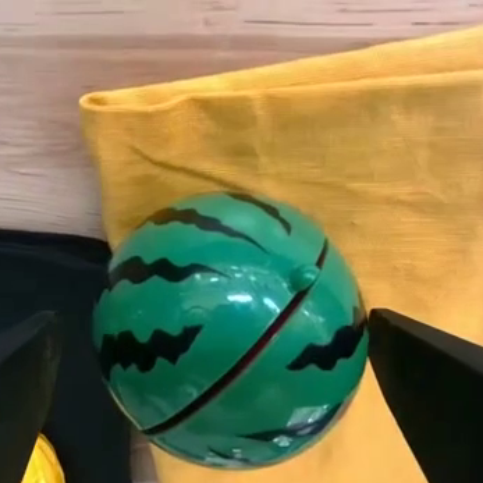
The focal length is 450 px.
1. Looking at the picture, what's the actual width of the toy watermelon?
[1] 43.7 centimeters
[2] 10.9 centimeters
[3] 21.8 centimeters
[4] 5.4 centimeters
4
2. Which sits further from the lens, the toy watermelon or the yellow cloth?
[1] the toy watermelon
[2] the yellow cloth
2
